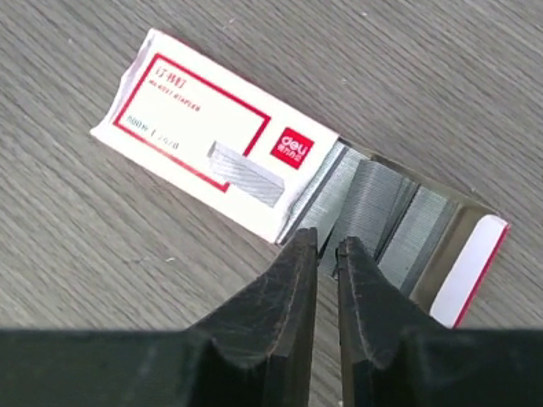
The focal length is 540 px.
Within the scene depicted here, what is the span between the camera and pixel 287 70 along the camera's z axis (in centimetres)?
17.4

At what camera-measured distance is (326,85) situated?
0.563 ft

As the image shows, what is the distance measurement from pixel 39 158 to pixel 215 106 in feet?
0.206

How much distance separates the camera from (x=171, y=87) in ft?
0.572

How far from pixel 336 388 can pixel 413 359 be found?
133 millimetres

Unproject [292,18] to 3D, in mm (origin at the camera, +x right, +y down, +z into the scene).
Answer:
(7, -61, 175)

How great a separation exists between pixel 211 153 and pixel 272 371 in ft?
0.355

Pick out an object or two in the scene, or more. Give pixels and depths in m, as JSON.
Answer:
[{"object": "white-and-red staple packet", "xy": [216, 147], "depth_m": 0.169}]

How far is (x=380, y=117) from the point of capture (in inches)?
6.61

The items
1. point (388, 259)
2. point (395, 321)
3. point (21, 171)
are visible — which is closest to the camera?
point (395, 321)

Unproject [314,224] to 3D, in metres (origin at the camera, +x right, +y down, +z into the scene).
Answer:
(0.013, 0.006, 0.166)

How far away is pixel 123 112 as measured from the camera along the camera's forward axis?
0.177 m

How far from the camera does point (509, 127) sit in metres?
0.161

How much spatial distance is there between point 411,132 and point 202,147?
0.066 m

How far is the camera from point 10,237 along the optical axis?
0.611 feet

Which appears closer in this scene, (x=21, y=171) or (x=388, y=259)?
(x=388, y=259)

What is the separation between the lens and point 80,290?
18.1 cm
